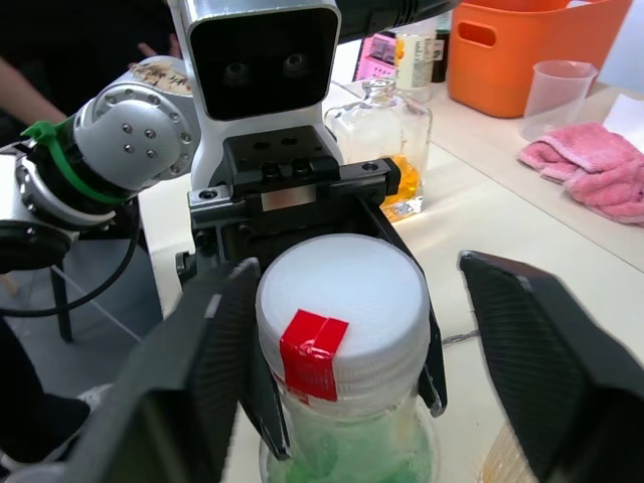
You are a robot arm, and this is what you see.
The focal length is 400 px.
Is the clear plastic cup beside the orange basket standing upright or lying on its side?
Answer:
The clear plastic cup is standing upright.
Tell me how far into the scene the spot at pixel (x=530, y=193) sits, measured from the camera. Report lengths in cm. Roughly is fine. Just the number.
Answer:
45
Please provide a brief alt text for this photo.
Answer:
A robotic gripper is positioned around the white top of a clear container on a table, with another robotic arm nearby.
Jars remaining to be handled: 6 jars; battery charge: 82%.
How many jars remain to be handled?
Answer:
6 jars.
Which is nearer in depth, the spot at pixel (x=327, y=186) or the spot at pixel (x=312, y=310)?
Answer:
spot at pixel (x=312, y=310)
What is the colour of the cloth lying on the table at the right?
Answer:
The cloth is pink.
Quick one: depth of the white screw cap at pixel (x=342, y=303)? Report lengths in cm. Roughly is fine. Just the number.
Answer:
8
